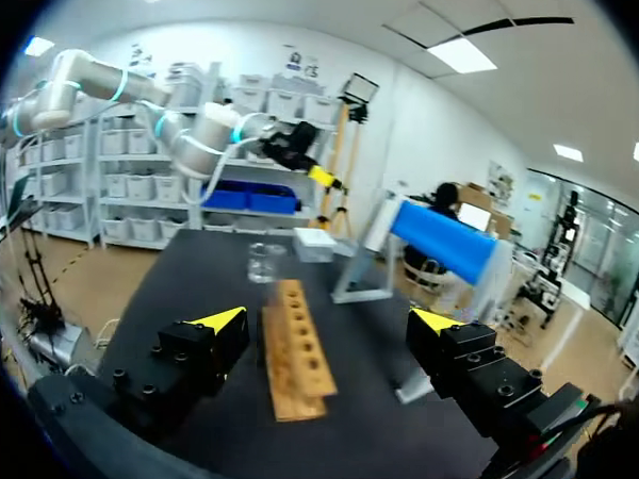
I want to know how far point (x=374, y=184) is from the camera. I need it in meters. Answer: 2.67
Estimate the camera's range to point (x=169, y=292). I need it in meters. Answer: 0.42
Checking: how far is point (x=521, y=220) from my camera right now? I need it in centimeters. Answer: 399
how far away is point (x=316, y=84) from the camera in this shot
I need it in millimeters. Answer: 2035
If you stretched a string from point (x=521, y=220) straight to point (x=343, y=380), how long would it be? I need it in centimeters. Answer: 631
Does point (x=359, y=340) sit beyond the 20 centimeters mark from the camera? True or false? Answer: true
